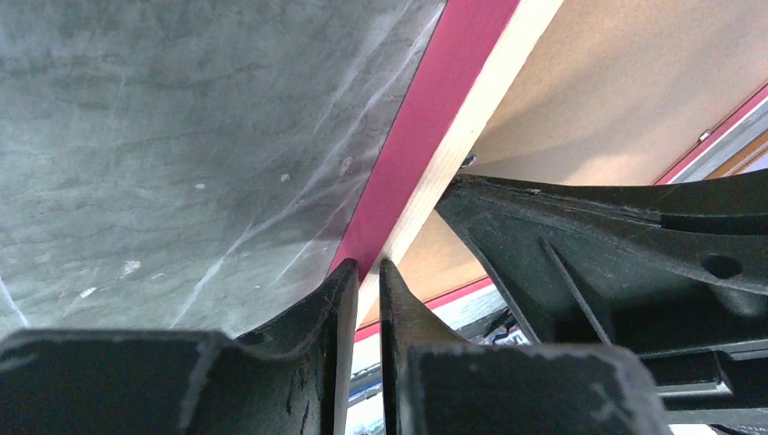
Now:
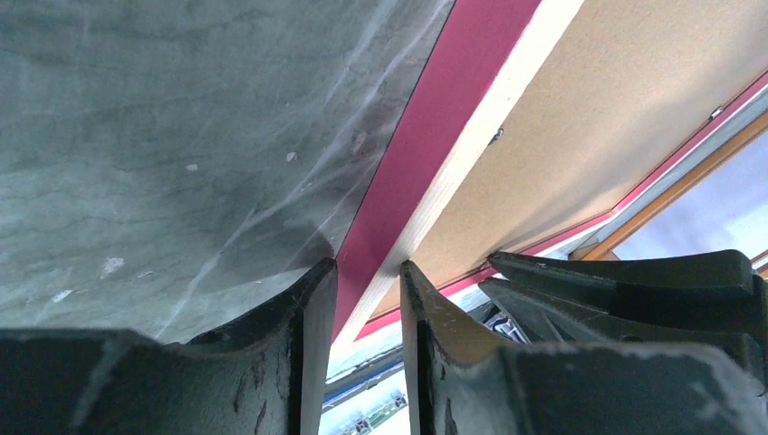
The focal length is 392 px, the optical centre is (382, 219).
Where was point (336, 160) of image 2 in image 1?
[325, 180]
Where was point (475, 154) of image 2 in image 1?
[447, 177]
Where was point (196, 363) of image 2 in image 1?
on the gripper
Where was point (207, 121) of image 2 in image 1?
[213, 149]
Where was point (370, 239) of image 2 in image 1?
[358, 250]
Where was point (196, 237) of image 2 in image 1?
[202, 245]
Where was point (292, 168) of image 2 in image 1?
[286, 187]
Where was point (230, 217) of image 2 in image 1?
[232, 228]
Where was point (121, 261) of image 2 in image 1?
[138, 264]
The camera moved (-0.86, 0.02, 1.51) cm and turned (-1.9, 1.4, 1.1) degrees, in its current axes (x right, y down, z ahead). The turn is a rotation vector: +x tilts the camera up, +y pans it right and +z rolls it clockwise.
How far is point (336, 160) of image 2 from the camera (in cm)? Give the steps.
Match in image 1: (325, 180)
Lens distortion: small
Corrected for the turn = (325, 180) rotated by (1.9, -1.4, -1.1) degrees = (314, 168)
Shift in x = 314 − 336 = -22 px
Pixels from centre = 314 − 382 = -68 px
Depth = (focal length × move right − pixels from centre × move ahead) ÷ shift = (392 × (-0.86) − (-68) × 1.51) ÷ (-22) = (-337.12 − (-102.68)) ÷ (-22) = -234.44 ÷ (-22) = 10.7 cm
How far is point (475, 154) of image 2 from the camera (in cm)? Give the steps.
Match in image 1: (447, 177)
Lens distortion: small
Corrected for the turn = (447, 177) rotated by (1.9, -1.4, -1.1) degrees = (437, 163)
Shift in x = 437 − 475 = -38 px
Pixels from centre = 437 − 382 = 55 px
Depth = (focal length × move right − pixels from centre × move ahead) ÷ shift = (392 × (-0.86) − 55 × 1.51) ÷ (-38) = (-337.12 − 83.05) ÷ (-38) = -420.17 ÷ (-38) = 11.1 cm
